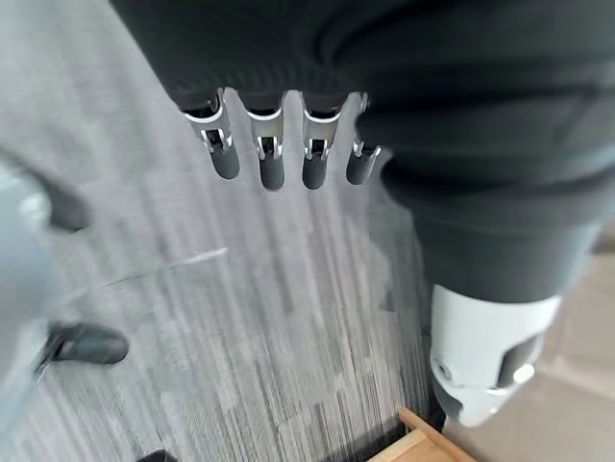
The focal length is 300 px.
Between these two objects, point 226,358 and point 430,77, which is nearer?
point 430,77

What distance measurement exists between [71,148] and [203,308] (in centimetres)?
34.9

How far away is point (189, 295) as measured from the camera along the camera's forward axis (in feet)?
1.942

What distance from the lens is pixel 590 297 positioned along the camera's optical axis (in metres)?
0.478

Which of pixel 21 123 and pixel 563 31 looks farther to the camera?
pixel 21 123

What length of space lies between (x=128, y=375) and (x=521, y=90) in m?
0.691

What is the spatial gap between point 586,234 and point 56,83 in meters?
0.662

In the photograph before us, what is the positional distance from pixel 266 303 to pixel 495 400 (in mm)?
613

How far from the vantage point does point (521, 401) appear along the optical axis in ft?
1.909

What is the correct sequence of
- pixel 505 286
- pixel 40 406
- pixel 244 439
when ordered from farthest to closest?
1. pixel 244 439
2. pixel 40 406
3. pixel 505 286

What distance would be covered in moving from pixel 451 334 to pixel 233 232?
579 millimetres

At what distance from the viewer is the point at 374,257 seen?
0.773 meters

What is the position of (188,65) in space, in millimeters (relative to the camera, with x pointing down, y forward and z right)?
(-42, 69, -29)

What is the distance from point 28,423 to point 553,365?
0.910 meters

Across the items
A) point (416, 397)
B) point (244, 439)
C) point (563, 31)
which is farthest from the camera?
point (416, 397)

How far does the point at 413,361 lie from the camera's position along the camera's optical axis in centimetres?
86.6

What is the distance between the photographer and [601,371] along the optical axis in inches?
18.45

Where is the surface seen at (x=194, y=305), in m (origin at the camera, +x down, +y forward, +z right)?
(0.114, 0.598, -0.238)

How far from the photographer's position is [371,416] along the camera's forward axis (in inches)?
32.51

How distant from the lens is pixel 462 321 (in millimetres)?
69

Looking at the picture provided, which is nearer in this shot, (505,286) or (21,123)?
(505,286)

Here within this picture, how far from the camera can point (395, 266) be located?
31.64 inches

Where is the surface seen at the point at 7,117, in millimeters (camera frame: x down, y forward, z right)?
(-196, 446, -461)
